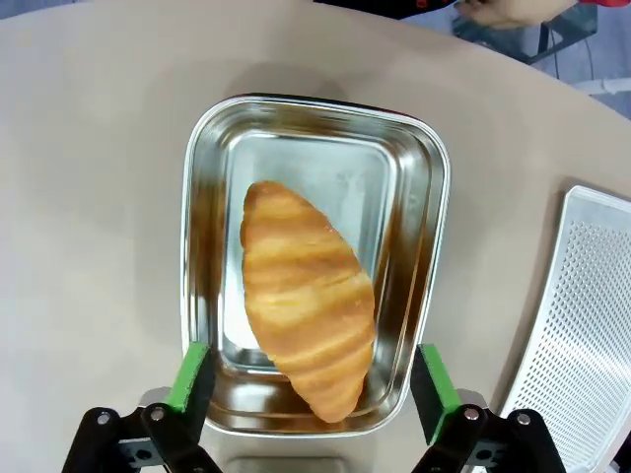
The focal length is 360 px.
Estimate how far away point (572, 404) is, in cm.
30.6
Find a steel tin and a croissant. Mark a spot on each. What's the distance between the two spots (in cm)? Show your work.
Steel tin: at (424, 197), depth ≈ 18.2 cm
Croissant: at (307, 297), depth ≈ 17.5 cm
Offset in the image plane ≈ 8.0 cm
Depth offset = 18.2 − 17.5 = 0.7 cm
Total distance = √(offset in the image plane² + depth offset²) = √(8.0² + 0.7²) = 8.0 cm
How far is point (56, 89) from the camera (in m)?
0.174
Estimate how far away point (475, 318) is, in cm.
25.3
